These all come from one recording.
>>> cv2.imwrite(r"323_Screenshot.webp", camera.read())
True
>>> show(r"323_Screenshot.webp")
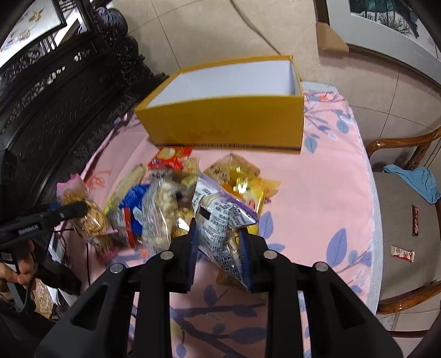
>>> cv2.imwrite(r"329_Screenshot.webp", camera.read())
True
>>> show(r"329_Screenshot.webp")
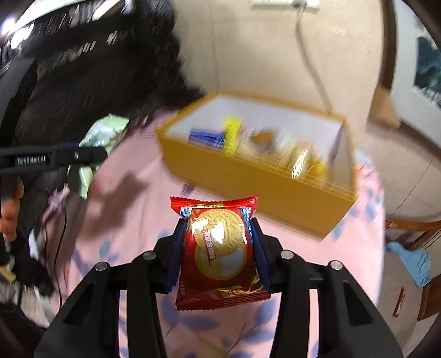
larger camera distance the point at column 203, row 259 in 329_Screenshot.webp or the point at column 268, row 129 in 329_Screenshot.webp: the point at column 268, row 129 in 329_Screenshot.webp
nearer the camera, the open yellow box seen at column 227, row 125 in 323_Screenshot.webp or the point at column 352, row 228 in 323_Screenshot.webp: the point at column 352, row 228 in 323_Screenshot.webp
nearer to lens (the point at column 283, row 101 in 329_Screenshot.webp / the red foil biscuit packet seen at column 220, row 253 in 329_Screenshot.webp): the red foil biscuit packet seen at column 220, row 253 in 329_Screenshot.webp
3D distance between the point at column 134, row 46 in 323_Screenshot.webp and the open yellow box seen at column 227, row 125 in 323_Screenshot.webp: 46 centimeters
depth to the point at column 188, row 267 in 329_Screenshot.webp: 9 centimeters
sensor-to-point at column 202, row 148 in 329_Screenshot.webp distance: 24 centimeters
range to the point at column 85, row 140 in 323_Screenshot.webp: 40 centimeters
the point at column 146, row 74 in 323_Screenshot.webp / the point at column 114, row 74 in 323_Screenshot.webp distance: 14 centimeters
